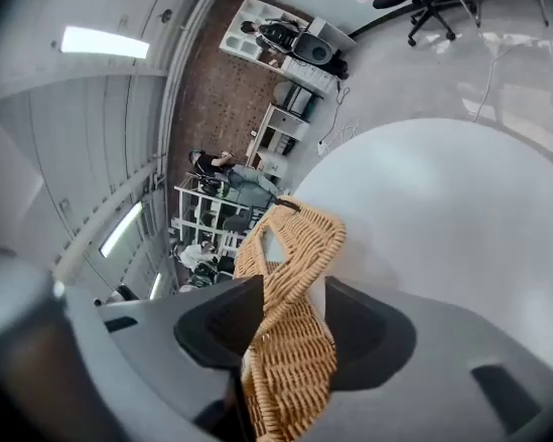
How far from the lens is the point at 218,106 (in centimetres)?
241.0

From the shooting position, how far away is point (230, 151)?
3093 millimetres

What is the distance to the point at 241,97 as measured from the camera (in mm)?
2338

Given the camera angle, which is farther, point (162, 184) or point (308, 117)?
point (162, 184)

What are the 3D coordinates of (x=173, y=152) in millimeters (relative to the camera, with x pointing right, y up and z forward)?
(-2355, 1476, 2931)

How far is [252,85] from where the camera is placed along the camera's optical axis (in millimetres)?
2195

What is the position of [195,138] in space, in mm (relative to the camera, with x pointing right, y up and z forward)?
(-1751, 1701, 2796)

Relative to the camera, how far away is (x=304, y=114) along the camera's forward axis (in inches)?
94.41

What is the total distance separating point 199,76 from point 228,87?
1.953 feet

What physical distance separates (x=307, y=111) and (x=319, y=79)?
1.921ft

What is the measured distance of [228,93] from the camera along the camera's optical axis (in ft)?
7.405

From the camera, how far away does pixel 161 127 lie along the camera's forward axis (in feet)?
7.915

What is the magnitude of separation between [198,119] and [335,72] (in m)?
2.639

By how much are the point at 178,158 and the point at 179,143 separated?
0.365 meters

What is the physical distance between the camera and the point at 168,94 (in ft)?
6.697

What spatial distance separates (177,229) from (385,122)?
4.803 metres

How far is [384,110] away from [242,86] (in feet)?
8.592

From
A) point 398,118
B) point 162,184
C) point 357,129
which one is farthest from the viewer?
point 162,184

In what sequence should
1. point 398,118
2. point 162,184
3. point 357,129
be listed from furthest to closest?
point 162,184 > point 357,129 > point 398,118

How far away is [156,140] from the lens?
8.115ft

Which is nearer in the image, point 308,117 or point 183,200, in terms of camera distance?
point 308,117

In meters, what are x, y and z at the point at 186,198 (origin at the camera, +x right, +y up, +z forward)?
(-2.311, 0.526, 3.648)

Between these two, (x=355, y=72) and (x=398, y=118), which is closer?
(x=398, y=118)
